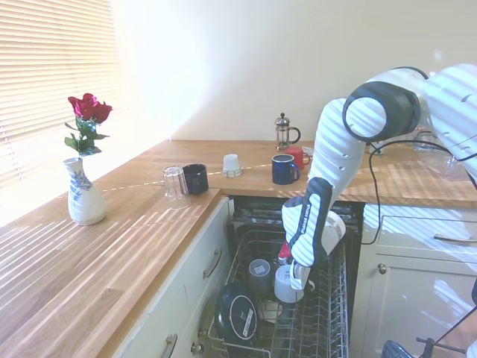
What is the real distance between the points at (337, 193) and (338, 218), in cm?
16.4
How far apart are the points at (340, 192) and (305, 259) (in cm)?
20.2
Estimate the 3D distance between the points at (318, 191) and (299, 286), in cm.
33.7
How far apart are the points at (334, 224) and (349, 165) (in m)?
0.20
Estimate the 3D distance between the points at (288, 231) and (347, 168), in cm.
28.2
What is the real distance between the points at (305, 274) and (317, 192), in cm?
33.4
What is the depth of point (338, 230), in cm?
78.0
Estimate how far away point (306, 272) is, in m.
0.90
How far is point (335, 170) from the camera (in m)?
0.67
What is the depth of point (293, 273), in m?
0.84
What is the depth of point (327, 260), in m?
0.73
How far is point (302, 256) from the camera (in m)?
0.75
